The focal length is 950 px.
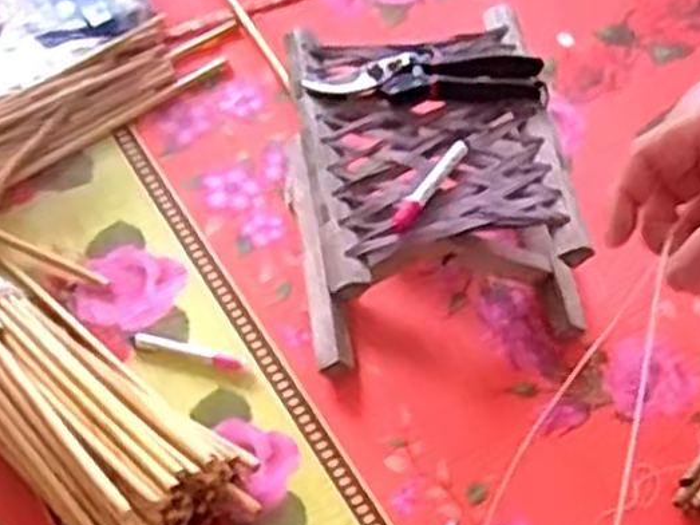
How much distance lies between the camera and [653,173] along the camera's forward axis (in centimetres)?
40.4

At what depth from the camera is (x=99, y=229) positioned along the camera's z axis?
1.024 m

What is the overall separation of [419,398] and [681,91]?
1.627ft

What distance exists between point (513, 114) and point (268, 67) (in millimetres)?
380

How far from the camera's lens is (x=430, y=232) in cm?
79.3

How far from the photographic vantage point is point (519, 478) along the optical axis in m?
0.830

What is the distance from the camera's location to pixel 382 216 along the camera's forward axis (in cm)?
80.5

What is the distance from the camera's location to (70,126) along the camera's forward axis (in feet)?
3.580

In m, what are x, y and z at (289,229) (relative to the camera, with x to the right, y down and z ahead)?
(-0.060, -0.031, 1.002)

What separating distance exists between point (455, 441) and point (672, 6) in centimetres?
64.4

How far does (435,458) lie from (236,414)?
7.44 inches

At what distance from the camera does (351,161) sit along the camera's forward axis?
0.847 m

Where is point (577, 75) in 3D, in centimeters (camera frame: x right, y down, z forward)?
(26.4, -21.2, 112.1)

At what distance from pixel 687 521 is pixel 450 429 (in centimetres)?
22.6

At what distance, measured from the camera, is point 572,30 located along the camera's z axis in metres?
1.165

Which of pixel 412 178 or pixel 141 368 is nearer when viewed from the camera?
pixel 412 178

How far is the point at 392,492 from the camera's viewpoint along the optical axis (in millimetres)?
833

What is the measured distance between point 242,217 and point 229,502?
0.327 metres

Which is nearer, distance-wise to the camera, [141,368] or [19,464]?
[19,464]

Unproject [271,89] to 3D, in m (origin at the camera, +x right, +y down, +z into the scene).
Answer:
(-0.086, -0.191, 1.126)
